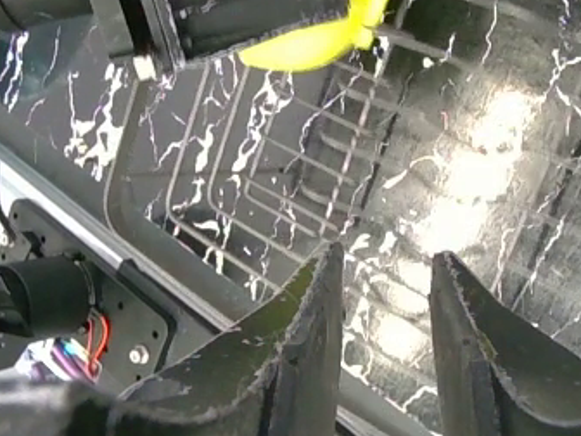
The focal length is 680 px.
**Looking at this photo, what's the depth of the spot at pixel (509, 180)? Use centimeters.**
around 36.6 cm

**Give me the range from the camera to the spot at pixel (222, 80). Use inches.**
around 18.9 in

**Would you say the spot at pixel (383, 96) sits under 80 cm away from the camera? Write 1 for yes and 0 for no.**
1

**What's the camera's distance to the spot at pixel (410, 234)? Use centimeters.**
around 40.5 cm

